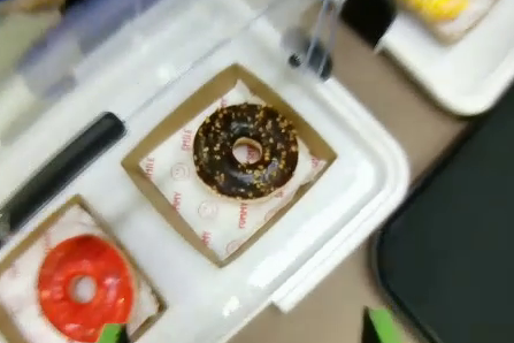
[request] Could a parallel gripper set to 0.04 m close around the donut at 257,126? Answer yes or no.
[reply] no
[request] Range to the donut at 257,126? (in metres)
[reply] It's roughly 0.355 m from the lens.
